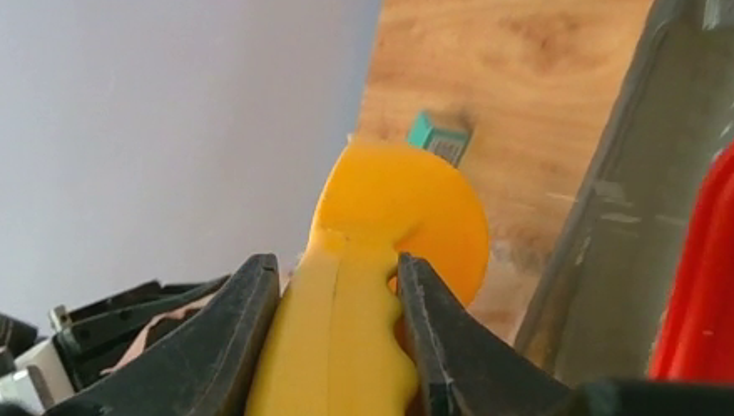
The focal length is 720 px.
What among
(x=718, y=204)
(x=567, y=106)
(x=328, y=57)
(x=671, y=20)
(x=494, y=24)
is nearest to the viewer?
(x=718, y=204)

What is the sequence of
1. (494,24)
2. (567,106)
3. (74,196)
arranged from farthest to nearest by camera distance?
(74,196) → (494,24) → (567,106)

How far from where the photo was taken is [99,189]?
0.994 metres

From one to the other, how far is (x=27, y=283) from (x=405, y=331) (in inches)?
39.43

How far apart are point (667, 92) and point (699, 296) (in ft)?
0.927

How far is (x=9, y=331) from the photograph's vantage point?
55.2 cm

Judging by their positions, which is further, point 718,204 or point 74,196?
point 74,196

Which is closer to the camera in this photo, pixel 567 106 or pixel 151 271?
pixel 567 106

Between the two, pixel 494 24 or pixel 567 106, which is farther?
pixel 494 24

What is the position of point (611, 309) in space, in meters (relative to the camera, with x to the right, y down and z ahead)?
(0.161, 0.067, 0.486)

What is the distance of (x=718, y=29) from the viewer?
1.334ft

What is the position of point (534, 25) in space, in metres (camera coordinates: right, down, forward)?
(0.158, -0.173, 0.680)

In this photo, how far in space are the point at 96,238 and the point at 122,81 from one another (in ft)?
0.742

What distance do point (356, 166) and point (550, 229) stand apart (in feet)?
1.509

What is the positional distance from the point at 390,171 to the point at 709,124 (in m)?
0.342

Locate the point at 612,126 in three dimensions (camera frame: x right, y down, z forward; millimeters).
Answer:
(147, -49, 435)

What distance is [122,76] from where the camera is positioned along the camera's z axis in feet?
3.199

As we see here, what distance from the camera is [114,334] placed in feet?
1.704

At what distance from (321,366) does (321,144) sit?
3.300 ft

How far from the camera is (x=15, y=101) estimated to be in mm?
934

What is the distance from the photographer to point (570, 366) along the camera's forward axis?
0.483m

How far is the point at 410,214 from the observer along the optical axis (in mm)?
179

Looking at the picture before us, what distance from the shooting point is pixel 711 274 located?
0.585ft
